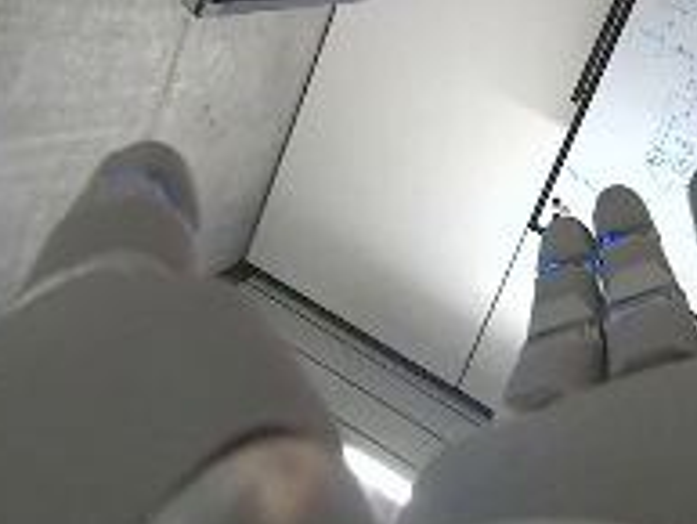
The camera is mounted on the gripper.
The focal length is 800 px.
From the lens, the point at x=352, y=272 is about 2.9m away.
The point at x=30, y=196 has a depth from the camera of 1.9m.
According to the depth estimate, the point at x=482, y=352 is 2.7m from the camera.
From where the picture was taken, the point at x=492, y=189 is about 2.6m away.
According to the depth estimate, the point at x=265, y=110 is 2.6m from the camera.
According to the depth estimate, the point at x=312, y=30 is 2.7m from the camera.
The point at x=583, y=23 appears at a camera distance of 2.3m.
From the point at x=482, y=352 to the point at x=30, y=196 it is 1.5m.
